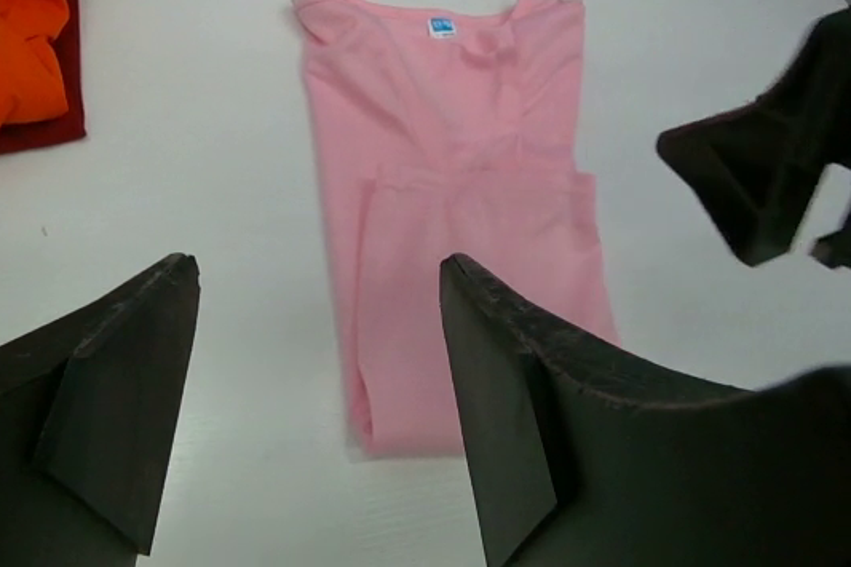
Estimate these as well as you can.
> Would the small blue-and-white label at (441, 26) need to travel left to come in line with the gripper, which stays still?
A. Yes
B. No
A.
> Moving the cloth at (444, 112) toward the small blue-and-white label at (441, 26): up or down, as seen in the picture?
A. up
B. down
A.
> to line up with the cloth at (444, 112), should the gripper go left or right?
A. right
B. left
A.
